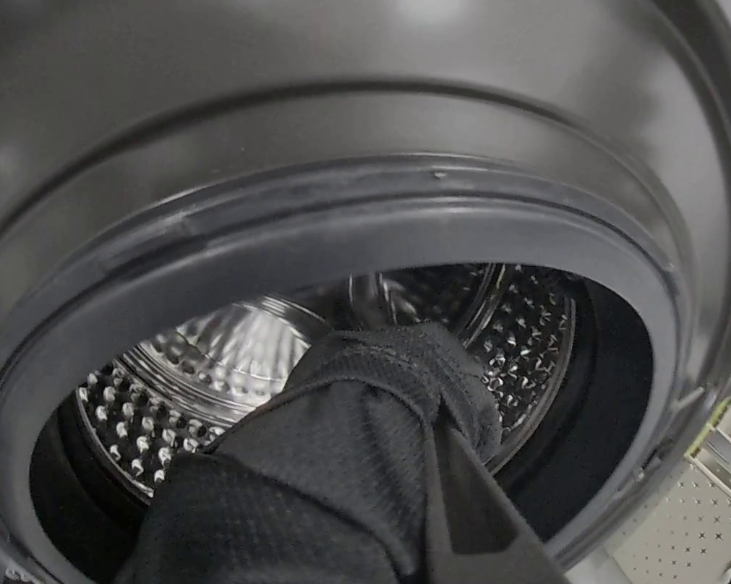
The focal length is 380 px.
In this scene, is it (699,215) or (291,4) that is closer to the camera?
(291,4)

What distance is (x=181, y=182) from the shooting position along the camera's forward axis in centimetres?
6.9

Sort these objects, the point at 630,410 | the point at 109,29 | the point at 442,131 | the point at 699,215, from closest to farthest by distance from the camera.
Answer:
1. the point at 109,29
2. the point at 442,131
3. the point at 699,215
4. the point at 630,410

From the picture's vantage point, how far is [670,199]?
0.107m

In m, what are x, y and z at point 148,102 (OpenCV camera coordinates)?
(-0.043, -0.034, 0.061)

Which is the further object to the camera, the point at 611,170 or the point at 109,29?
the point at 611,170

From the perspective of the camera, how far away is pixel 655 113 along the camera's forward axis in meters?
0.087

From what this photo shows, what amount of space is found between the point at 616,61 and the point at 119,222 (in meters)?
0.127

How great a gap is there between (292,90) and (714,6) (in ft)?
0.414

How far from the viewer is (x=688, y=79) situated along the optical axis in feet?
0.269

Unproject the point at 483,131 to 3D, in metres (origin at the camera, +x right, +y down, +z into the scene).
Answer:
(0.027, -0.037, 0.079)

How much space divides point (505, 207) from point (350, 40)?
0.169ft

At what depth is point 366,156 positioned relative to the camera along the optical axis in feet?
0.245

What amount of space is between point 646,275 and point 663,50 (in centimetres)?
7.5

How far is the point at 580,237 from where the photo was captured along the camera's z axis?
0.308 feet

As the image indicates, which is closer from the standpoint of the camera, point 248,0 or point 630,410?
point 248,0

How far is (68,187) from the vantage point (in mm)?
64

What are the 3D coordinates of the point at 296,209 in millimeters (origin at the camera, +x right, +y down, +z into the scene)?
(-14, -16, 73)

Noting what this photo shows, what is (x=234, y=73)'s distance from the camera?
62 millimetres

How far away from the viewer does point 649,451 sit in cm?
21.0

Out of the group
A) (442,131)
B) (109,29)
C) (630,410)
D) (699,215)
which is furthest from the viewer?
(630,410)

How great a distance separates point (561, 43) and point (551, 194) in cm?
3.8

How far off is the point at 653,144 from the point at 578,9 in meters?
0.054
